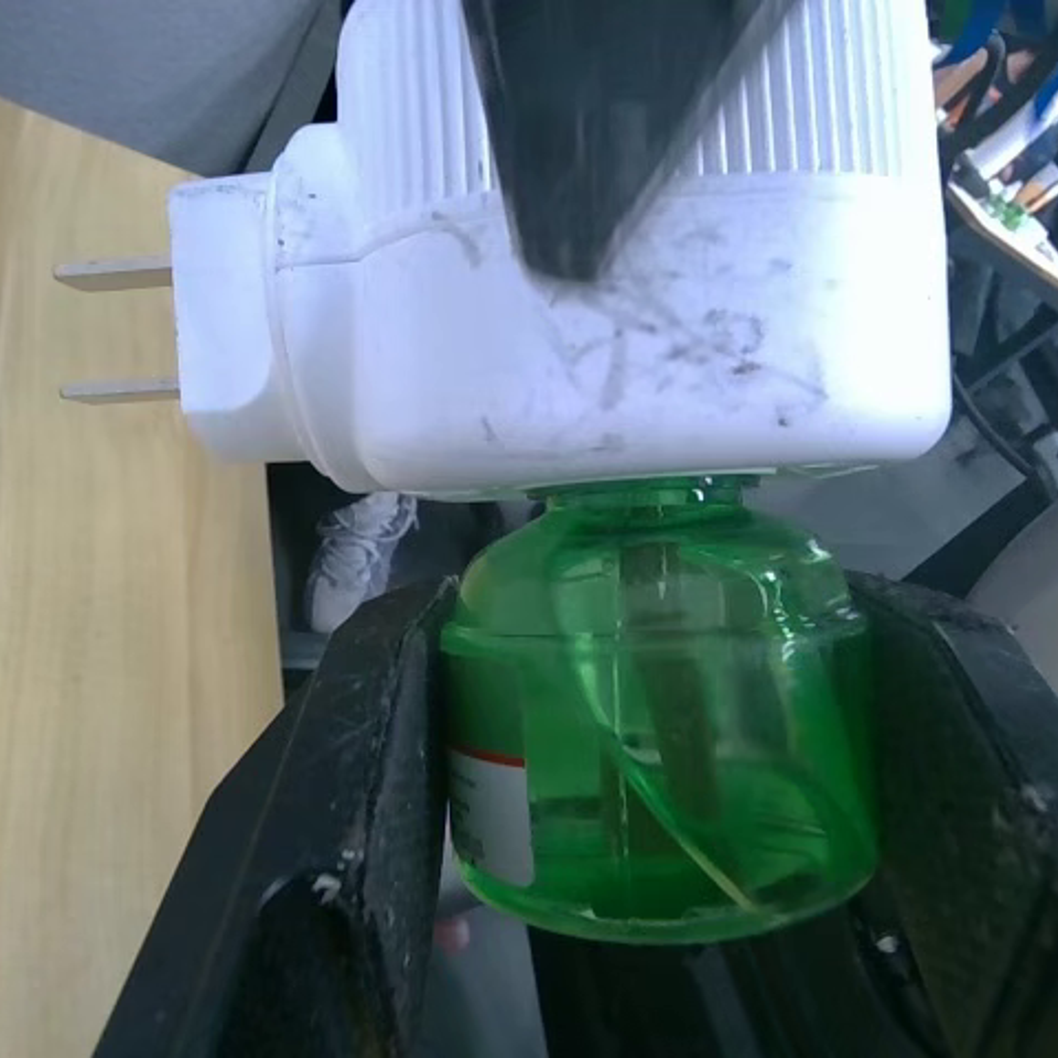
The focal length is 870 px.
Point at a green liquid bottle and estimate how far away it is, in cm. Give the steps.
Position in the image: (651, 708)
Edges: (447, 722), (870, 703)
Span in the image = √((870 − 447)² + (722 − 703)²) = 423 px
Actual span ≈ 3.9 cm
Distance = focal length × actual span / span in the image = 870 × 3.9 / 423 = 8.0 cm
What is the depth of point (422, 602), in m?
0.083
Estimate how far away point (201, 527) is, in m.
0.338
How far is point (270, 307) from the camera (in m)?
0.077
